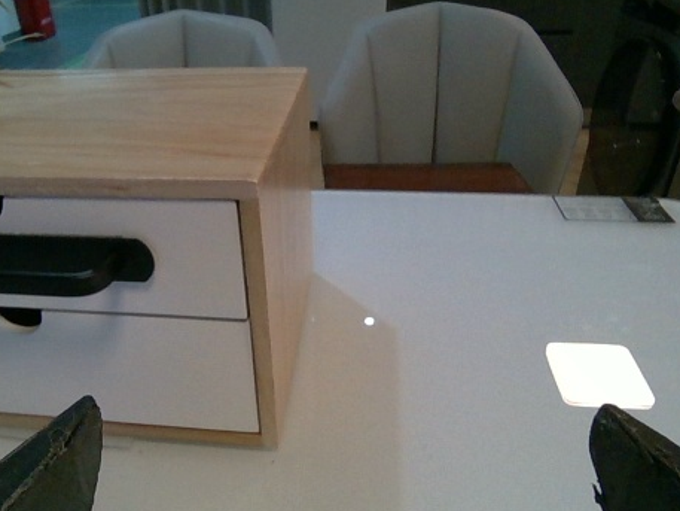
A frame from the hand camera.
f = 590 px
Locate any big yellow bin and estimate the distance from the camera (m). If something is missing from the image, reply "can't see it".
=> can't see it
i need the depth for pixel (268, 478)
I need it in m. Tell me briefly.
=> Around 0.412 meters.
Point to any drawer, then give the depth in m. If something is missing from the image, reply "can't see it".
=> (194, 245), 0.340 meters
